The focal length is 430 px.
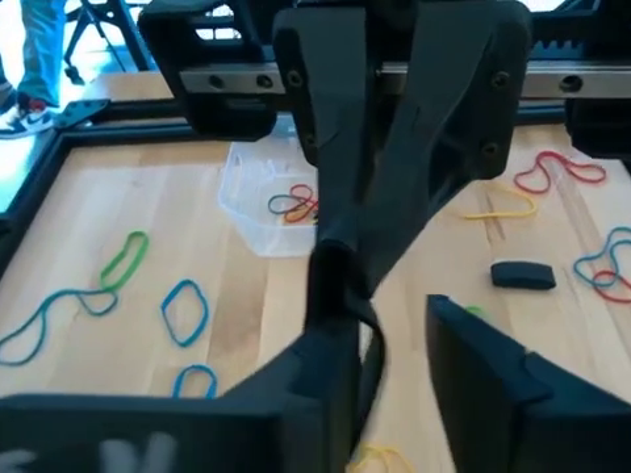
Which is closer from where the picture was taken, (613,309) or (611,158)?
(611,158)

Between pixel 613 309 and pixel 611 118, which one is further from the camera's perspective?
pixel 613 309

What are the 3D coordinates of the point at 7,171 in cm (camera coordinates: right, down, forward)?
(-137.1, -29.0, 197.5)

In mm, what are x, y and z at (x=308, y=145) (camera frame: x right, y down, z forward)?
(-2, -33, 154)

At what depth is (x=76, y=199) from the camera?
53.6cm

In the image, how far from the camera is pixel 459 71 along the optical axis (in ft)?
0.351

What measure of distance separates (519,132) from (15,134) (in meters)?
2.324

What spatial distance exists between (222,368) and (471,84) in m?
0.338

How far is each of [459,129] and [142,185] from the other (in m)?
0.488

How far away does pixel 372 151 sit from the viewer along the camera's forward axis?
120mm

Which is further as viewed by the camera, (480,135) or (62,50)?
(62,50)

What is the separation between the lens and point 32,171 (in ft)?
1.803

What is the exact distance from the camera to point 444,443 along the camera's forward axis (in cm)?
32.7

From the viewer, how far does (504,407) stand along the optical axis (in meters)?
0.061

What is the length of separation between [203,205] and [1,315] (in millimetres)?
226

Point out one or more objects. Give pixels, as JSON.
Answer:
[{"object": "bin", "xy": [247, 217]}]

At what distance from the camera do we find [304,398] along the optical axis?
0.190 feet

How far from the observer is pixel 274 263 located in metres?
0.450
